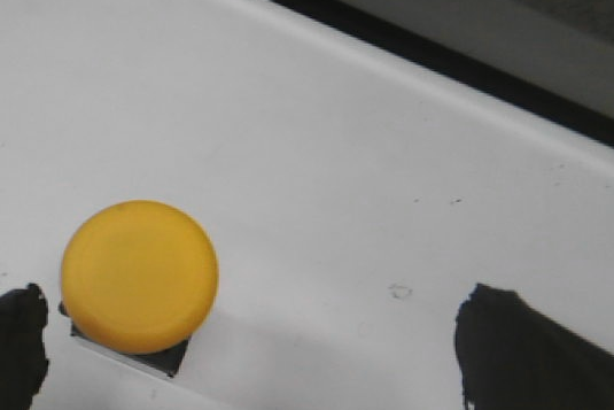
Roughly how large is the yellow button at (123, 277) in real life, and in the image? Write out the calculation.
Actual size ≈ 3.7 cm
Opposite edges: (61, 277), (217, 277)
Size in the image = 217 − 61 = 156 px
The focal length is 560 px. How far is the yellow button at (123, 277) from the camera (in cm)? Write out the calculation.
Depth = focal length × actual size ÷ size in the image = 560 × 3.7 ÷ 156 = 13.3 cm
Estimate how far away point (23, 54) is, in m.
0.24
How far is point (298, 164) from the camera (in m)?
0.24
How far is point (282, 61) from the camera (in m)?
0.27
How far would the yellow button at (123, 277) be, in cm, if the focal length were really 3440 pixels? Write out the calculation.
Depth = focal length × actual size ÷ size in the image = 3440 × 3.7 ÷ 156 = 81.6 cm
